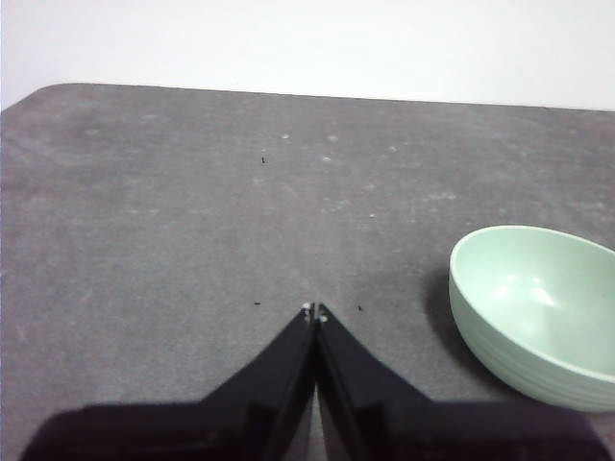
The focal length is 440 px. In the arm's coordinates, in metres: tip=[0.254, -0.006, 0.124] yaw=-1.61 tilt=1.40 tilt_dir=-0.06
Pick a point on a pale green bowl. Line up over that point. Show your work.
Pale green bowl: at (532, 288)
Where the gripper would land: below the picture
Error right in the picture ≈ 0.168 m
Error up in the picture ≈ 0.155 m
Picture right, in the arm's axes = (cos(yaw), sin(yaw)) = (cos(-1.61), sin(-1.61)) = (-0.039, -0.999)
Picture up, in the arm's axes = (-sin(yaw), cos(yaw)) = (0.999, -0.039)
Move = error right · picture right + error up · picture up = 0.168 · (-0.039, -0.999) + 0.155 · (0.999, -0.039) = (0.148, -0.174) m
Target = tip + move = (0.254, -0.006) + (0.148, -0.174) = (0.402, -0.180) m
Length of the move = √(0.148² + (-0.174)²) = 0.228 m
Lined up before moving (within 0.02 m)? 0.228 ≥ 0.02, so no
